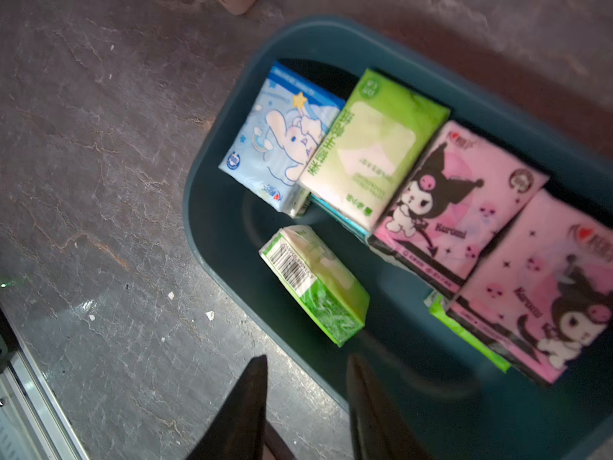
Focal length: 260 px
The distance from point column 457, row 361 to the box @ column 195, row 207 is 0.208m.
The box @ column 195, row 207 appears at a camera distance of 0.176m.
Point column 271, row 247 is at a depth of 0.164m.
In camera coordinates, point column 457, row 361 has a depth of 0.184m.
Between point column 555, row 284 and point column 180, row 208, the one more in the foreground is point column 555, row 284.
Measured from the camera, the farther of point column 49, row 122 and point column 551, row 339 is point column 49, row 122.
The distance between the lens and point column 16, row 424 is 0.328m.
The distance from point column 271, row 247 to point column 180, row 208 is 0.140m.
